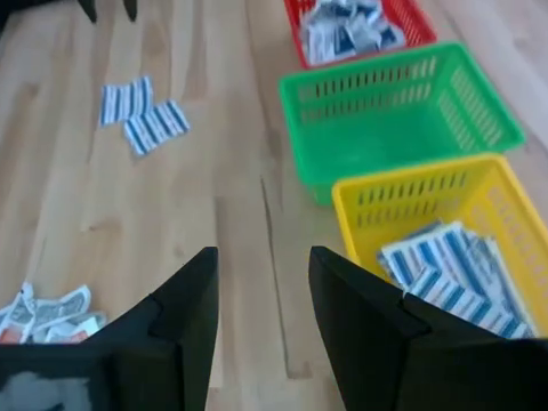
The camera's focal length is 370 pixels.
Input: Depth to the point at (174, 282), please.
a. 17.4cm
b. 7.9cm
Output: b
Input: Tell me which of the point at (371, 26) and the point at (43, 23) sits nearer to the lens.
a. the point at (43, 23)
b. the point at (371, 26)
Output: b
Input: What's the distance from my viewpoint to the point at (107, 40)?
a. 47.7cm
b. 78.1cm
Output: a
